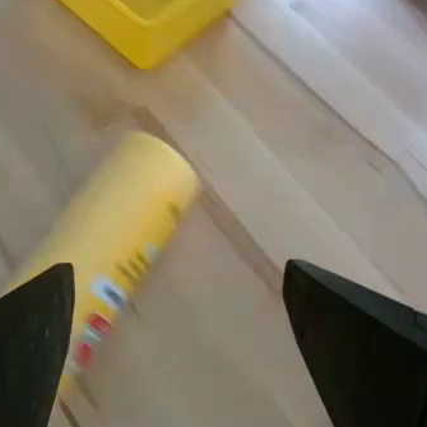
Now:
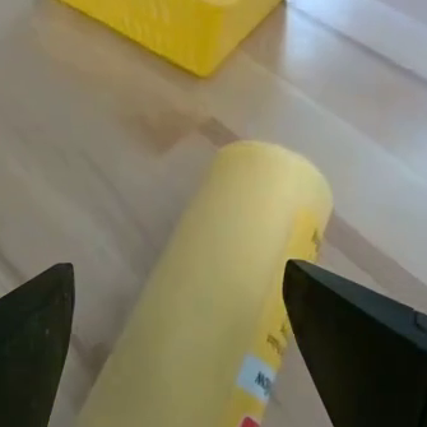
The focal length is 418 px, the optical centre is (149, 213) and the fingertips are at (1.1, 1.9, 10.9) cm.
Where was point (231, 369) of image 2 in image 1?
[88, 281]
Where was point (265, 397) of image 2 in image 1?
[115, 307]
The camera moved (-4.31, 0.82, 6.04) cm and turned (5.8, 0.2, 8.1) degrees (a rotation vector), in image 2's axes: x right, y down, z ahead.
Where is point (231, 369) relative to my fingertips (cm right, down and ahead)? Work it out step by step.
Match in image 1: (88, 281)
Lens distortion: small
With the camera's turn undone = (88, 281) rotated by (-5.8, -0.2, -8.1) degrees = (99, 334)
Shift in x = 99 - 231 = -132 px
Pixels from centre = 99 - 149 = -50 px
Depth = (focal length * move right - pixels from centre * move ahead) / shift = (418 * (-4.31) - (-50) * 6.04) / (-132) = (-1801.58 - (-302)) / (-132) = -1499.58 / (-132) = 11.4 cm
Right of the camera = (x - centre x) * depth / focal length = (231 - 149) * 11.4 / 418 = 2.2 cm
Down from the camera = (y - centre y) * depth / focal length = (369 - 213) * 11.4 / 418 = 4.3 cm
From the fingertips = (right, down, depth) - fingertips = (2.2, 4.3, 11.4) - (1.1, 1.9, 10.9) = (1.1, 2.4, 0.5) cm
Would closing now pinch that exact spot? no
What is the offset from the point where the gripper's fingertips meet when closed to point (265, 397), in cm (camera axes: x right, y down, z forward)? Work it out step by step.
Match in image 1: (115, 307)
Lens distortion: small
With the camera's turn undone = (115, 307) rotated by (-5.8, -0.2, -8.1) degrees = (130, 357)
Shift in x = 130 - 265 = -135 px
Pixels from centre = 130 - 149 = -19 px
Depth = (focal length * move right - pixels from centre * move ahead) / shift = (418 * (-4.31) - (-19) * 6.04) / (-135) = (-1801.58 - (-114.76)) / (-135) = -1686.82 / (-135) = 12.5 cm
Right of the camera = (x - centre x) * depth / focal length = (265 - 149) * 12.5 / 418 = 3.5 cm
Down from the camera = (y - centre y) * depth / focal length = (397 - 213) * 12.5 / 418 = 5.5 cm
From the fingertips = (right, down, depth) - fingertips = (3.5, 5.5, 12.5) - (1.1, 1.9, 10.9) = (2.4, 3.6, 1.6) cm
Would closing now pinch that exact spot? no
